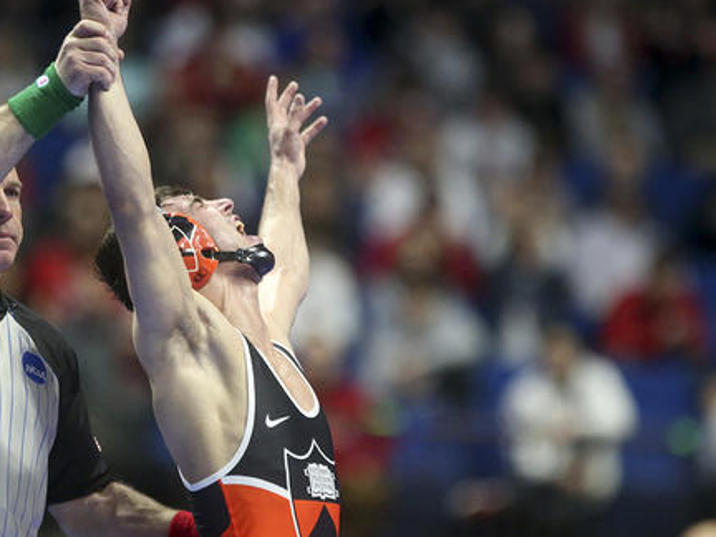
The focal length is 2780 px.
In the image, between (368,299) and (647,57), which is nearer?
(368,299)

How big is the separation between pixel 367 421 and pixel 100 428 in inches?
78.8

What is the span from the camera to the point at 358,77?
25.2 m

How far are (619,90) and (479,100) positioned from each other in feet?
6.54

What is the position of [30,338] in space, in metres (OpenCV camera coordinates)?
(-1.04, 0.22, 8.81)

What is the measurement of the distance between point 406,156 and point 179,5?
240 cm

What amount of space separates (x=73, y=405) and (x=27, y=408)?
563mm

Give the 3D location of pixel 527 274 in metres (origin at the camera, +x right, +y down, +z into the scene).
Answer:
(1.31, 0.04, 21.45)

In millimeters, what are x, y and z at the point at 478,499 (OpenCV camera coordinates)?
(736, 1417, 17086)

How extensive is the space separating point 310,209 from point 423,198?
9.25 ft

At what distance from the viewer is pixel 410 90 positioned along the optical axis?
23831mm

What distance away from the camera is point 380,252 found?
833 inches

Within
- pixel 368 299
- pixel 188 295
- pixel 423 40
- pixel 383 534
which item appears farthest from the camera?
pixel 423 40

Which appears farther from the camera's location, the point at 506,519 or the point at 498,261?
the point at 498,261

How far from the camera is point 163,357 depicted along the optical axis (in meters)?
8.38

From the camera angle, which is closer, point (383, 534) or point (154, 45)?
point (383, 534)

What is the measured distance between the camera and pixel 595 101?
26144mm

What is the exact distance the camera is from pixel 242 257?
9.42 m

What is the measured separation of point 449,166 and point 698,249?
10.4ft

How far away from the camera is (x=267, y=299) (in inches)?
405

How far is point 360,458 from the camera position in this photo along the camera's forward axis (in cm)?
1692

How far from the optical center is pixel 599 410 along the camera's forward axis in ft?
63.7

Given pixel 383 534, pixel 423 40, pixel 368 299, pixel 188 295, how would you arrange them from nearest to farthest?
pixel 188 295
pixel 383 534
pixel 368 299
pixel 423 40
